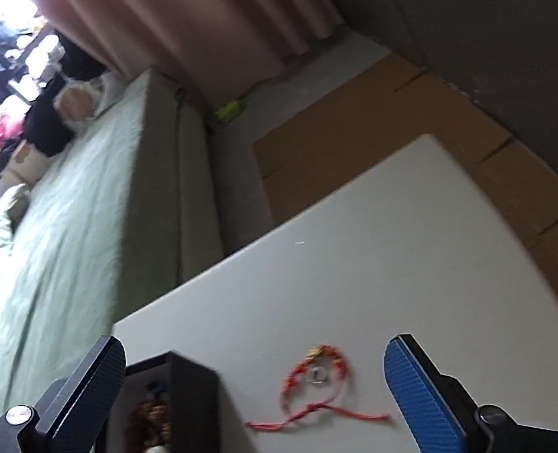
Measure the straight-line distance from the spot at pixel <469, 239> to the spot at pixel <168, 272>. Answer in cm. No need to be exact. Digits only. 57
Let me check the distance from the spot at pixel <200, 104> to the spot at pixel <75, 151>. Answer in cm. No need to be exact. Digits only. 61
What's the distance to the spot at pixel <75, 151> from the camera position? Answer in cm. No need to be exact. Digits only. 135
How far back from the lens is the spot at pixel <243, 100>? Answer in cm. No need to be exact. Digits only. 166
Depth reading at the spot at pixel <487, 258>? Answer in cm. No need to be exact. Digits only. 22
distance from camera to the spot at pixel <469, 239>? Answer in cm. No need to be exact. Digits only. 24
